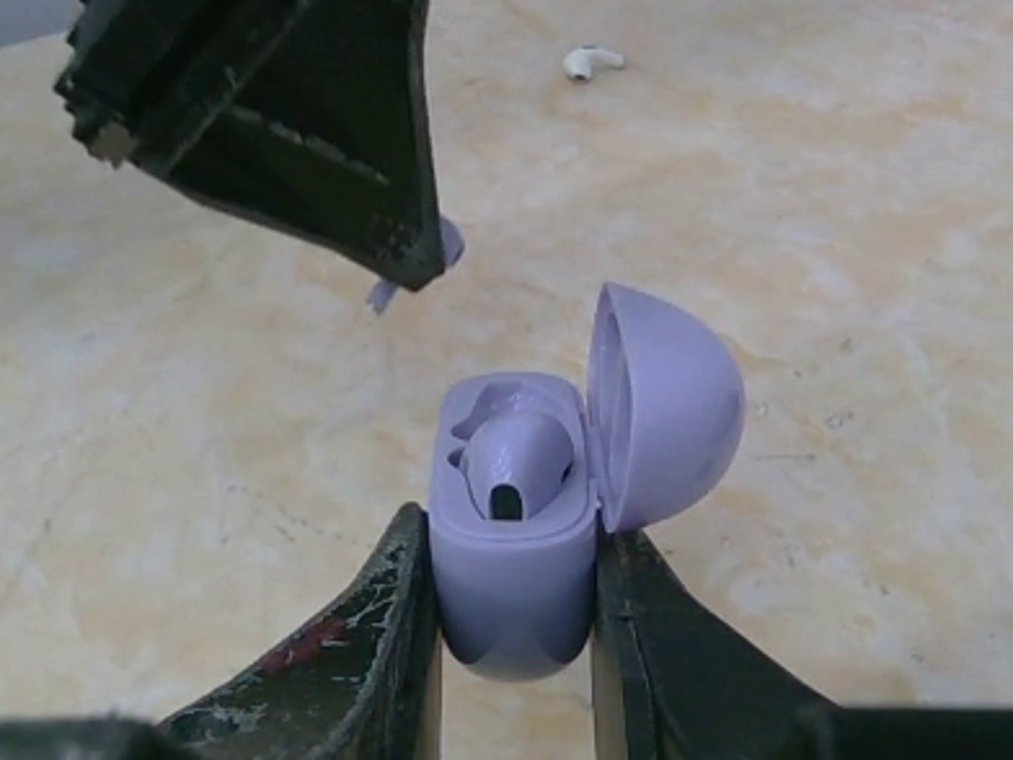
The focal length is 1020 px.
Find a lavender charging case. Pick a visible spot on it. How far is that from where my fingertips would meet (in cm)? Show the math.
Where the fingertips would meet: pixel (537, 531), depth ≈ 14.9 cm
Lavender charging case: pixel (538, 464), depth ≈ 12.0 cm
Ahead = object depth - fingertip depth = 12.0 - 14.9 = -2.9 cm
Right of the fingertips ≈ 0.1 cm
Down from the fingertips ≈ -1.2 cm
Straight-line distance = √(ahead² + right² + down²) = √((-2.9)² + 0.1² + (-1.2)²) = 3.1 cm
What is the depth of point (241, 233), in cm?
43.5
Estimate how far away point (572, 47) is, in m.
0.55
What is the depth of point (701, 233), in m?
0.41
